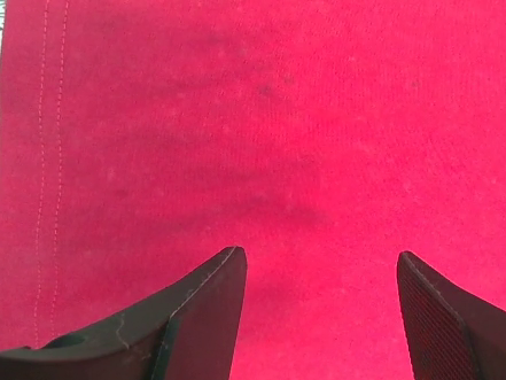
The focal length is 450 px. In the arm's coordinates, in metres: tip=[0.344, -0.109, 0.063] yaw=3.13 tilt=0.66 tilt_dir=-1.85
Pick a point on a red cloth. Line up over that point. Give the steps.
Red cloth: pixel (298, 95)
Where the gripper would land: (297, 222)
Error right in the picture ~ 0.000 m
Error up in the picture ~ 0.053 m
Picture right, in the arm's axes = (cos(yaw), sin(yaw)) = (cos(3.13), sin(3.13)) = (-1.000, 0.012)
Picture up, in the arm's axes = (-sin(yaw), cos(yaw)) = (-0.012, -1.000)
Move = error right * picture right + error up * picture up = 0.000 * (-1.000, 0.012) + 0.053 * (-0.012, -1.000) = (-0.001, -0.053) m
Goal = tip + move = (0.344, -0.109) + (-0.001, -0.053) = (0.343, -0.162) m
Distance to move = sqrt((-0.001)**2 + (-0.053)**2) = 0.053 m
Already lined up (within 0.02 m)? 0.053 >= 0.02, so no
